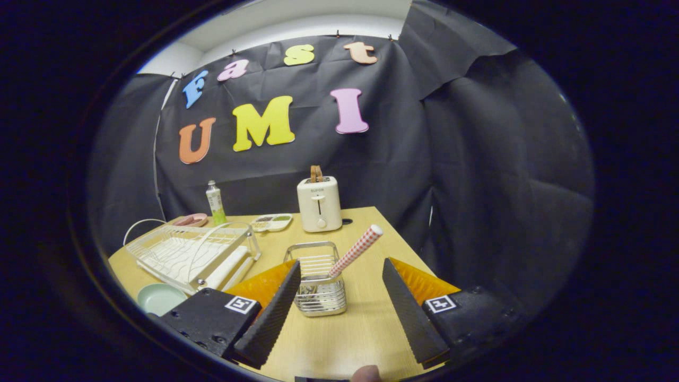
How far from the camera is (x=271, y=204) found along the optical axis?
779 millimetres

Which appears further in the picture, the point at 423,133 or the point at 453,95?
the point at 423,133

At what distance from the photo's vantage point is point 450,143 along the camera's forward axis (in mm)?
599

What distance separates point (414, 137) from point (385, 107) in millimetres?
226

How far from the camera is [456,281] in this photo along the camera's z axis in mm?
557

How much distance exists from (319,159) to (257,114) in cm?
44.0

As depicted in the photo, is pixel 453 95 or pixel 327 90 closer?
pixel 453 95

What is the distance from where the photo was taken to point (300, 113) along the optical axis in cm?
72.2

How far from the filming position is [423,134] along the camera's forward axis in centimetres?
75.3

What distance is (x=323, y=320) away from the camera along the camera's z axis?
0.530 feet

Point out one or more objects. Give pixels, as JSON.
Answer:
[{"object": "plate", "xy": [159, 298]}, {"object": "empty dish rack", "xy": [192, 255]}, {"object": "spoon", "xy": [355, 251]}, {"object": "basket", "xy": [319, 286]}]

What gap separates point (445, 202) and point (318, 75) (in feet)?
3.243

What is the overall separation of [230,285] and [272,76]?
1050mm

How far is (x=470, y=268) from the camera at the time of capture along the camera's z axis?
1.613 feet

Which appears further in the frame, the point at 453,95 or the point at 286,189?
the point at 286,189

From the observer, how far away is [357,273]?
0.900 ft

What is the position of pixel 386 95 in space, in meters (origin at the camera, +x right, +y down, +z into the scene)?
(0.218, -0.596, 0.724)

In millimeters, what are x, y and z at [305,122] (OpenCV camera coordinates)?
(-188, -399, 734)
